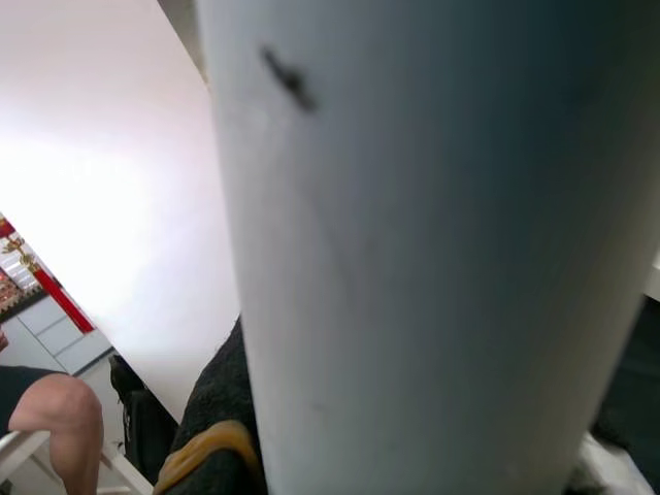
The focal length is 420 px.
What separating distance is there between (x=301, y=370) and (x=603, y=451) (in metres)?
0.05

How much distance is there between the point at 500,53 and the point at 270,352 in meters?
0.05

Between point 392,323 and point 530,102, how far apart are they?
0.094ft

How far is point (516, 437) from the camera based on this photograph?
0.06 m

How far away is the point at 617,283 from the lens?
54mm

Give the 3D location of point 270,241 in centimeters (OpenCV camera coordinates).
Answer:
(-0.8, 0.0, 5.5)

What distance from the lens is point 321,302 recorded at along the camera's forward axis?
53 millimetres

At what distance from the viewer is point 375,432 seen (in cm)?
5.8

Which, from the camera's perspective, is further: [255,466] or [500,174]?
[255,466]

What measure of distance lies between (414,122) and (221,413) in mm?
53

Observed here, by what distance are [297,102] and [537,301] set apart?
0.120 ft

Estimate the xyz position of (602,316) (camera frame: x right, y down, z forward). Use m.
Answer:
(0.036, 0.010, 0.055)

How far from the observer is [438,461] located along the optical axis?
59mm

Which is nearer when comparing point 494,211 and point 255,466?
point 494,211

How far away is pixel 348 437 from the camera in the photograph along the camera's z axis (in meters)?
0.06

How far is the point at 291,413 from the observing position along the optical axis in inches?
2.45

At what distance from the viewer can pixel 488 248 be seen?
46 mm

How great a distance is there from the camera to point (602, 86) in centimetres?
4.1

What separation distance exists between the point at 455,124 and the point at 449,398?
0.115ft

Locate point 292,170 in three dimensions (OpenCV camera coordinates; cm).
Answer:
(-0.5, -0.9, 4.8)
